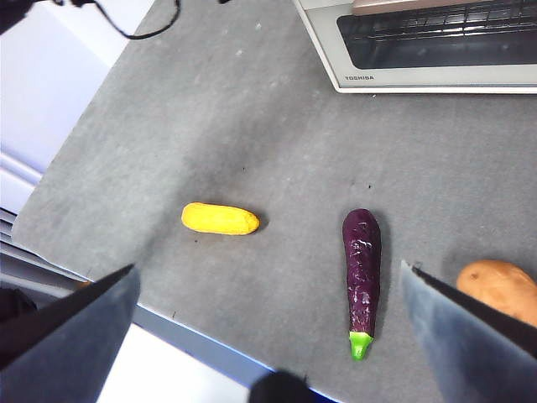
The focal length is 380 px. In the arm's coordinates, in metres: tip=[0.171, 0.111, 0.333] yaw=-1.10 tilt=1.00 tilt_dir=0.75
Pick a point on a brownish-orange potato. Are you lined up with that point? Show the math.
Brownish-orange potato: pixel (497, 283)
Spot straight below the gripper: (399, 387)
Gap right in the image ≈ 0.105 m
Gap up in the image ≈ 0.072 m
Image right, in the arm's axes = (cos(yaw), sin(yaw)) = (cos(-1.10), sin(-1.10)) = (0.454, -0.891)
Image up, in the arm's axes = (-sin(yaw), cos(yaw)) = (0.891, 0.454)
Move = gap right × image right + gap up × image up = 0.105 × (0.454, -0.891) + 0.072 × (0.891, 0.454) = (0.112, -0.061) m
Goal = tip + move = (0.171, 0.111) + (0.112, -0.061) = (0.283, 0.050) m
Length of the move = √(0.112² + (-0.061)²) = 0.128 m
Lined up (within 0.02 m)? 0.128 ≥ 0.02, so no
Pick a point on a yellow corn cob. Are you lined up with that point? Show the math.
Yellow corn cob: pixel (202, 217)
Spot straight below the gripper: (399, 387)
Gap right in the image ≈ -0.235 m
Gap up in the image ≈ 0.228 m
Image right, in the arm's axes = (cos(yaw), sin(yaw)) = (cos(-1.10), sin(-1.10)) = (0.454, -0.891)
Image up, in the arm's axes = (-sin(yaw), cos(yaw)) = (0.891, 0.454)
Move = gap right × image right + gap up × image up = -0.235 × (0.454, -0.891) + 0.228 × (0.891, 0.454) = (0.096, 0.313) m
Goal = tip + move = (0.171, 0.111) + (0.096, 0.313) = (0.267, 0.424) m
Length of the move = √(0.096² + 0.313²) = 0.327 m
Lined up (within 0.02 m)? 0.327 ≥ 0.02, so no
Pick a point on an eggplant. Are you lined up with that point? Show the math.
Eggplant: pixel (361, 226)
Spot straight below the gripper: (399, 387)
Gap right in the image ≈ -0.009 m
Gap up in the image ≈ 0.163 m
Image right, in the arm's axes = (cos(yaw), sin(yaw)) = (cos(-1.10), sin(-1.10)) = (0.454, -0.891)
Image up, in the arm's axes = (-sin(yaw), cos(yaw)) = (0.891, 0.454)
Move = gap right × image right + gap up × image up = -0.009 × (0.454, -0.891) + 0.163 × (0.891, 0.454) = (0.141, 0.082) m
Goal = tip + move = (0.171, 0.111) + (0.141, 0.082) = (0.312, 0.193) m
Length of the move = √(0.141² + 0.082²) = 0.163 m
Lined up (within 0.02 m)? 0.163 ≥ 0.02, so no
